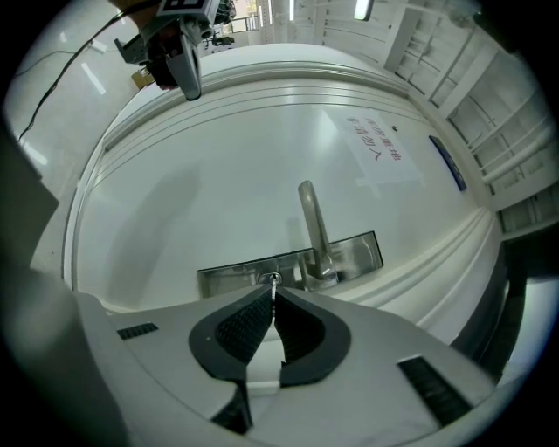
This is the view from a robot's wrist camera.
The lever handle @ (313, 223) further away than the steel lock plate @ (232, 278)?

no

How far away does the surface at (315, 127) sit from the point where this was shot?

31 centimeters

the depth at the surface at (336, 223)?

23 centimeters

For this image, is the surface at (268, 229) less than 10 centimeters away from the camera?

no

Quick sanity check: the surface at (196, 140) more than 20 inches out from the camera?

no

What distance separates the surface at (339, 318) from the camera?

5 centimeters

